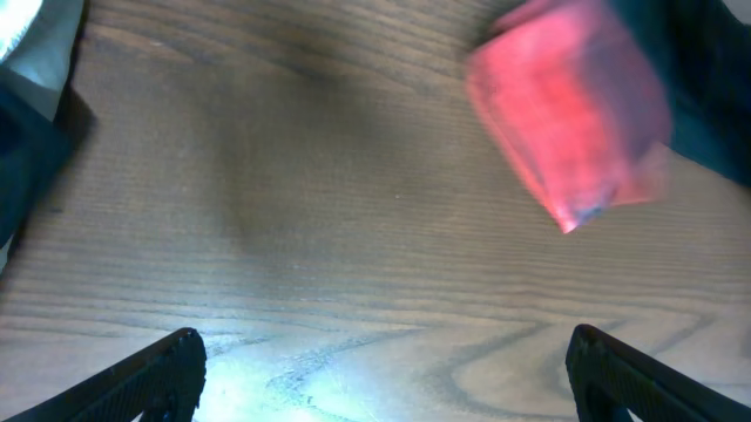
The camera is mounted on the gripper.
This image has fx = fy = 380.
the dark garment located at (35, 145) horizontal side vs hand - left
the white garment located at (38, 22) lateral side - left
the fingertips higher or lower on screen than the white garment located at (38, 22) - lower
